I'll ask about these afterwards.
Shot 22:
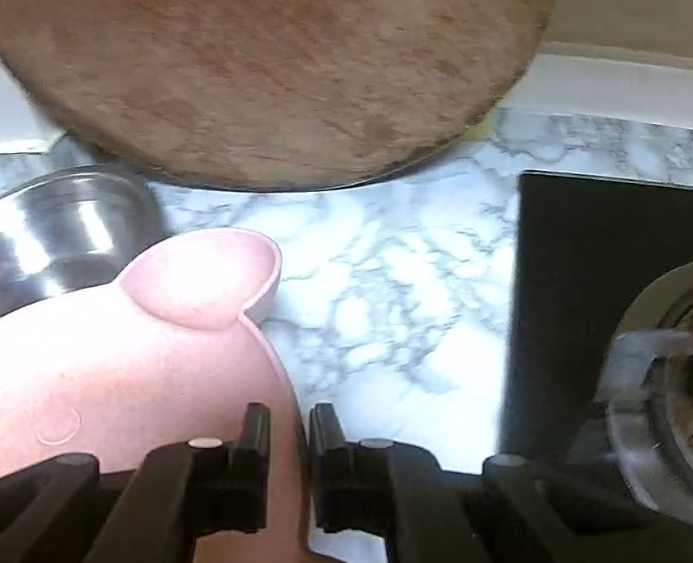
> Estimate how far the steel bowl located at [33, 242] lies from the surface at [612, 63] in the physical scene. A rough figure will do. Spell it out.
four hundred sixty-three millimetres
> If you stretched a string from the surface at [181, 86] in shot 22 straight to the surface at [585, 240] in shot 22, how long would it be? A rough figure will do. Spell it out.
two hundred seventy-seven millimetres
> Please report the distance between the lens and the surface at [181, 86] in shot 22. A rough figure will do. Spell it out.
three hundred sixty-seven millimetres
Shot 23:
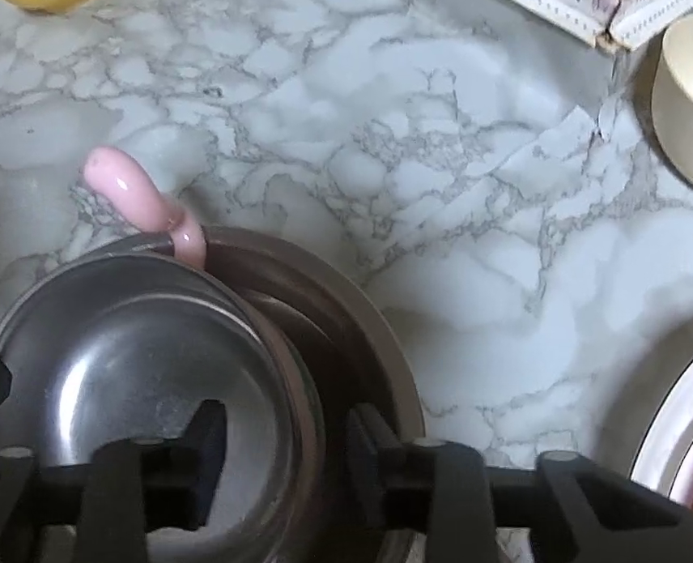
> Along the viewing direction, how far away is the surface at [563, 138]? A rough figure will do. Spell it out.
three hundred seventeen millimetres
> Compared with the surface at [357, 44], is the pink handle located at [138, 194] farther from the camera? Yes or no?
no
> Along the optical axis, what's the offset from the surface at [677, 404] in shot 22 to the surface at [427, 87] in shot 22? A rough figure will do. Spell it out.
eighty-eight millimetres
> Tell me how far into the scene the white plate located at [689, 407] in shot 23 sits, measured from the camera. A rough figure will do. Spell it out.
two hundred nine millimetres
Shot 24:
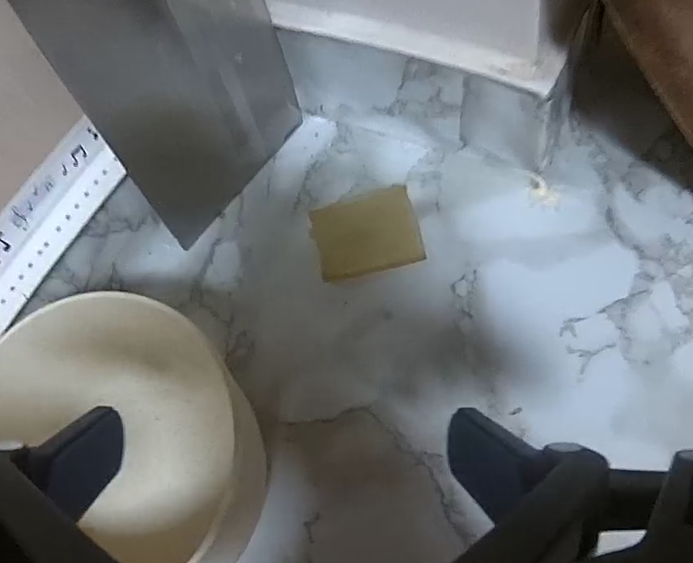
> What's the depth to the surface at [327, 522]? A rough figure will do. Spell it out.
two hundred two millimetres
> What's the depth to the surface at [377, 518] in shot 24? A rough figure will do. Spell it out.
two hundred millimetres
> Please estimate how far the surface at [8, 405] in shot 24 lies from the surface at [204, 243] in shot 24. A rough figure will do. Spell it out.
one hundred fifteen millimetres
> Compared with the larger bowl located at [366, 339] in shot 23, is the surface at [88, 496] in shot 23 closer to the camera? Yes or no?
yes
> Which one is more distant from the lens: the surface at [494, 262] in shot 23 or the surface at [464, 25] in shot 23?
the surface at [464, 25] in shot 23
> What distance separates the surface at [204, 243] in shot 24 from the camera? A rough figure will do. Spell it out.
two hundred seventy-one millimetres
